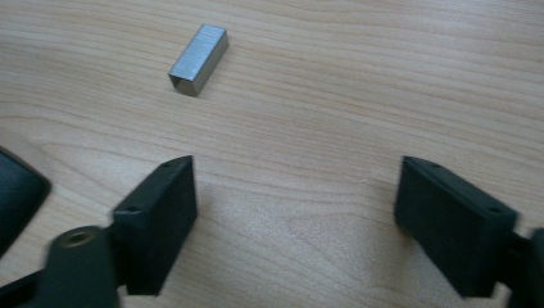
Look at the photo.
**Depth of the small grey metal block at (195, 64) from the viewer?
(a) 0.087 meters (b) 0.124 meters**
(b) 0.124 meters

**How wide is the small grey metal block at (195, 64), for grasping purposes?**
0.015 meters

